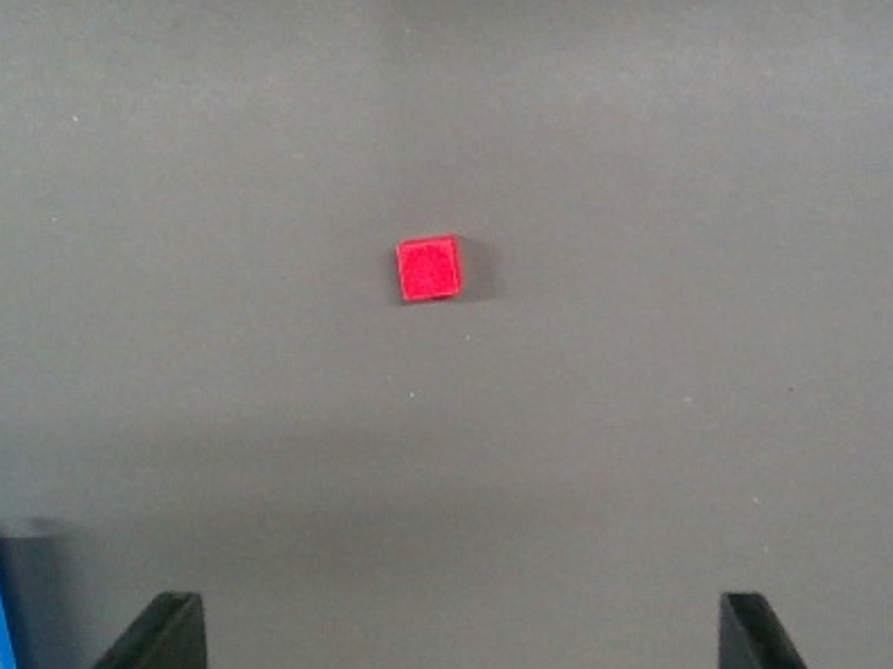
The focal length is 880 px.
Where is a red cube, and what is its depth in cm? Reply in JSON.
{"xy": [429, 261], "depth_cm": 55.9}
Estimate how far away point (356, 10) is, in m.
0.57
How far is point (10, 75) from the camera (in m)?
0.59
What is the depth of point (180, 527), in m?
0.64
